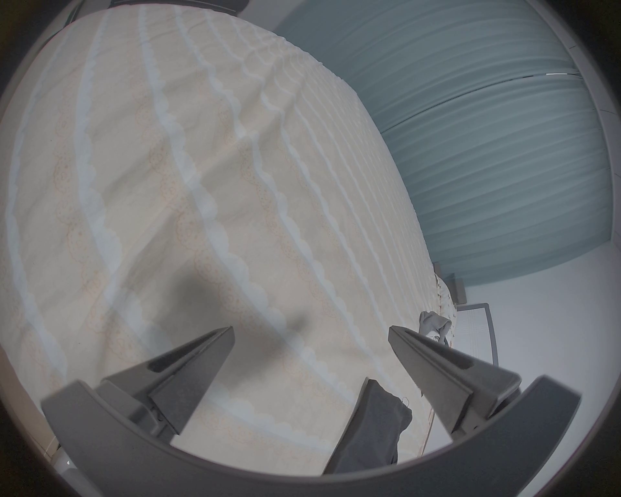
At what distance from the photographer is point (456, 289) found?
4.330ft

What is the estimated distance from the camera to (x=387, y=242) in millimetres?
403

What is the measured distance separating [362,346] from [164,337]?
0.248 metres

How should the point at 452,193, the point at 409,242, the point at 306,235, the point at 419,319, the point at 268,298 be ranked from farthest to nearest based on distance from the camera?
1. the point at 452,193
2. the point at 409,242
3. the point at 419,319
4. the point at 306,235
5. the point at 268,298

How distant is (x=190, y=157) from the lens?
112 millimetres

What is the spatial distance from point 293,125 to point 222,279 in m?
0.246

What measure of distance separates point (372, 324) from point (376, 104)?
1561 mm

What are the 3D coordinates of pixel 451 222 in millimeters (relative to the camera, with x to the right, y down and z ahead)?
(1241, -228, 1199)

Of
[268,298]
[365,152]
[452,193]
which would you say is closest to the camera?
[268,298]

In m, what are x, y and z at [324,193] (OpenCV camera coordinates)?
(0.022, -0.083, 0.242)

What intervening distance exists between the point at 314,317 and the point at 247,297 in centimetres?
8.0

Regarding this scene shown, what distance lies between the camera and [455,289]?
1320 millimetres

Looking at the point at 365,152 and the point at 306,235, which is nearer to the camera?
the point at 306,235

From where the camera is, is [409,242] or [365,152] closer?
[365,152]

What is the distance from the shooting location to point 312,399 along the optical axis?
0.471ft

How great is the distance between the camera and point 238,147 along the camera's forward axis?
144 mm

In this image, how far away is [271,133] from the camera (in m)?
0.183

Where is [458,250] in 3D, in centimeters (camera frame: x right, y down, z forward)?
(140.9, 1.5, 127.0)

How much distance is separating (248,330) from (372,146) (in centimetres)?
75.1

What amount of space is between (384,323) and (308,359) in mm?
208

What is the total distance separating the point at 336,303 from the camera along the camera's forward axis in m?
0.206

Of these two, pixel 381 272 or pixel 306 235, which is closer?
pixel 306 235

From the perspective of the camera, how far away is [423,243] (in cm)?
101.6
